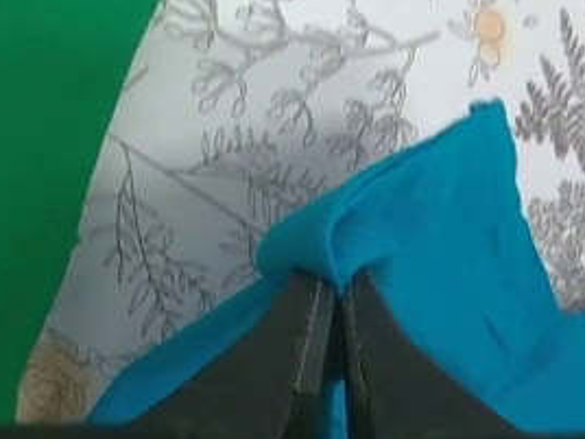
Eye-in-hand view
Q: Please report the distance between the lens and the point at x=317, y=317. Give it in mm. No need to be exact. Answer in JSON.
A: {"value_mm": 115}
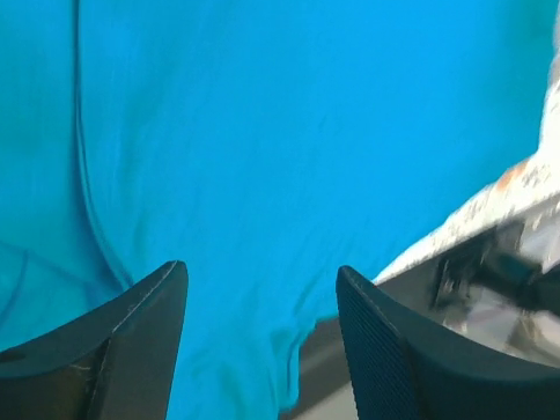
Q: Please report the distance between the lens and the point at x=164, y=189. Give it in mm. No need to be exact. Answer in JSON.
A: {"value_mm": 244}
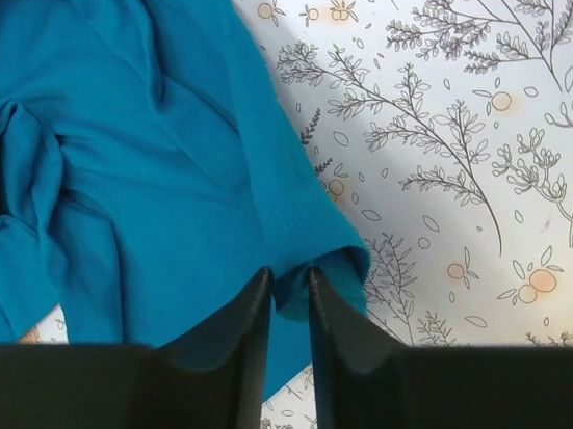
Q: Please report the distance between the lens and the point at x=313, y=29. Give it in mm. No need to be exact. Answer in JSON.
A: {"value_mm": 222}
